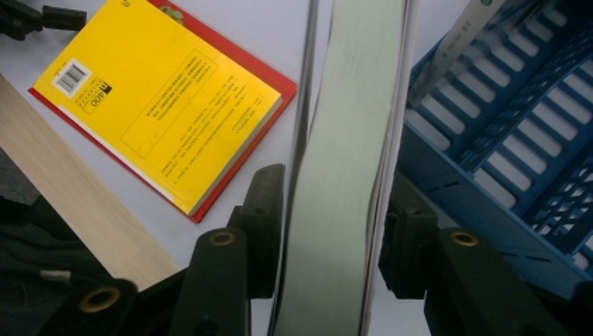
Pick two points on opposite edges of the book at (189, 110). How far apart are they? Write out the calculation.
Actual size ≈ 22.3 cm
Edges: (83, 30), (248, 155)
Size in the image = √((248 - 83)² + (155 - 30)²) = 207 px
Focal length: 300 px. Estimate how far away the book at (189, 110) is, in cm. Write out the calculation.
Depth = focal length × actual size / size in the image = 300 × 22.3 / 207 = 32.3 cm
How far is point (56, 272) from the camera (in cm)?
39.0
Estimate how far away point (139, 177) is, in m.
0.319
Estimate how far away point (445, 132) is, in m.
0.307
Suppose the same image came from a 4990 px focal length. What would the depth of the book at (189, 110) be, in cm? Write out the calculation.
Depth = focal length × actual size / size in the image = 4990 × 22.3 / 207 = 537.6 cm
